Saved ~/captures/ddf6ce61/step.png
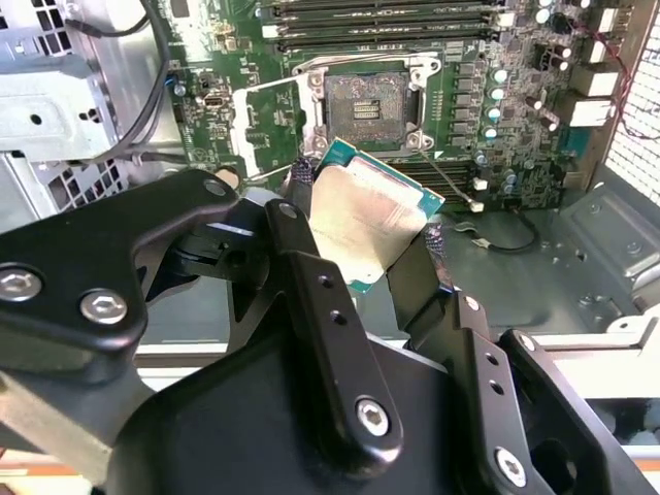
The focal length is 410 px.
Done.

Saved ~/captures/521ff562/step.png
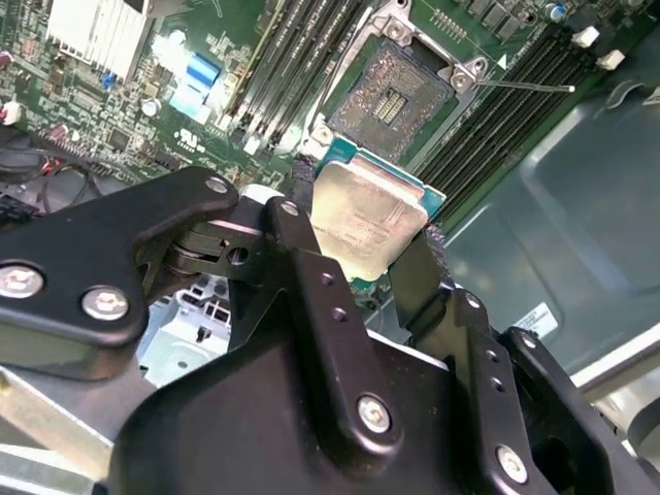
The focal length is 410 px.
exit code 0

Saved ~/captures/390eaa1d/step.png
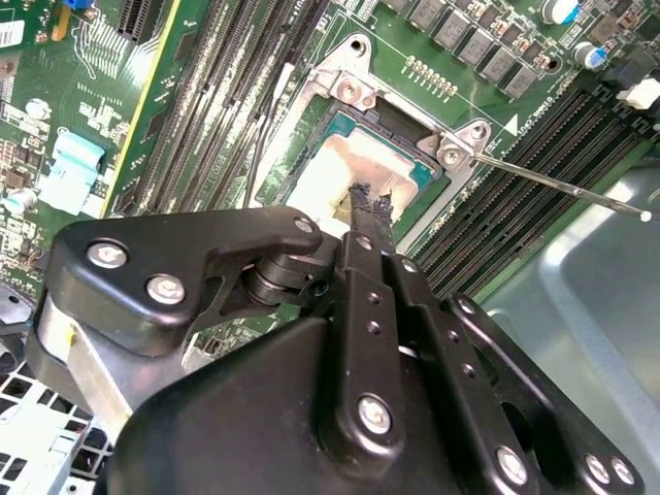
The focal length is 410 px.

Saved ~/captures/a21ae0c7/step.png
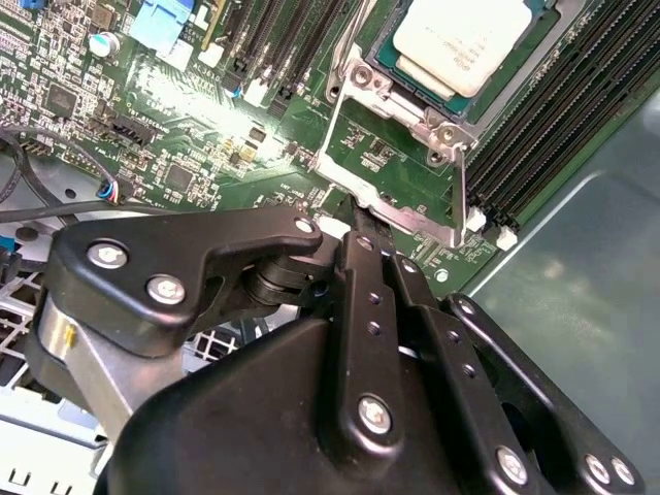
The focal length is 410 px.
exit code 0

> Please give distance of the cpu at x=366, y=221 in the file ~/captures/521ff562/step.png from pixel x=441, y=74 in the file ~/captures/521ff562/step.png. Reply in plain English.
As the crow flies, the cpu at x=366, y=221 in the file ~/captures/521ff562/step.png to pixel x=441, y=74 in the file ~/captures/521ff562/step.png is 133 millimeters.
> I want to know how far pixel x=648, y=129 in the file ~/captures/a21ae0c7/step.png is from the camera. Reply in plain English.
In camera coordinates, pixel x=648, y=129 in the file ~/captures/a21ae0c7/step.png has a depth of 174 millimeters.
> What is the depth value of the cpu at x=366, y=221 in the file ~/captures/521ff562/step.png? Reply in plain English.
The z-distance from the camera to the cpu at x=366, y=221 in the file ~/captures/521ff562/step.png is 145 millimeters.
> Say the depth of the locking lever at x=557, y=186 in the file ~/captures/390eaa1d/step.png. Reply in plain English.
The locking lever at x=557, y=186 in the file ~/captures/390eaa1d/step.png sits 116 millimeters from the camera.
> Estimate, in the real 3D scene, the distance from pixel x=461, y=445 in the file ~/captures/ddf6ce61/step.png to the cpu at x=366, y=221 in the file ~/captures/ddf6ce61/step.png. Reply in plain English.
Between pixel x=461, y=445 in the file ~/captures/ddf6ce61/step.png and the cpu at x=366, y=221 in the file ~/captures/ddf6ce61/step.png, the distance is 87 millimeters.
